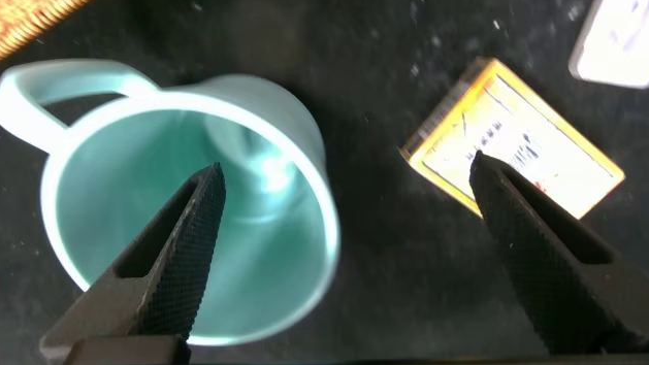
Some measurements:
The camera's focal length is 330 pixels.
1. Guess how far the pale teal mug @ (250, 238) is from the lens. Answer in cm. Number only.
16.0
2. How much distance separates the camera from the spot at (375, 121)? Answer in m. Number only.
0.173
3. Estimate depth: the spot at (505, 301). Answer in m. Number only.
0.222
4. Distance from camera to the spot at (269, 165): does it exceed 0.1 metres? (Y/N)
Y
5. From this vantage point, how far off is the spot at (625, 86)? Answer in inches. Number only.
6.7
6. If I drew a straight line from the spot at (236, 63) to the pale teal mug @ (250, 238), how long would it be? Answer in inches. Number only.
3.3
